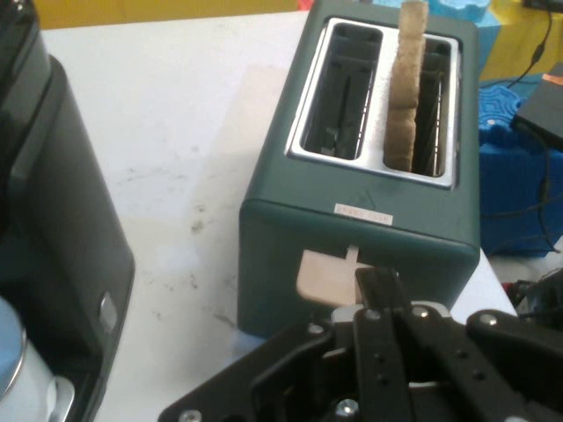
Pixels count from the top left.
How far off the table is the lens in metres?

0.368 metres

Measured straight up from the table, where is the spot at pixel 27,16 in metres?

0.217 metres

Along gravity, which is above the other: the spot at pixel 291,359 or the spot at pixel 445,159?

The spot at pixel 291,359

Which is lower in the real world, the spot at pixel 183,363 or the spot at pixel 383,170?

The spot at pixel 183,363

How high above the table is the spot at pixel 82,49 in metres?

0.000 metres

